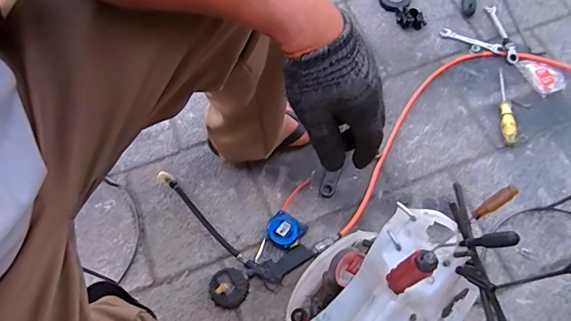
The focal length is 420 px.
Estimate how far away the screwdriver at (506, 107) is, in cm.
92.4
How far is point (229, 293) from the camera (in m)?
0.764
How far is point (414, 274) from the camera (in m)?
0.401
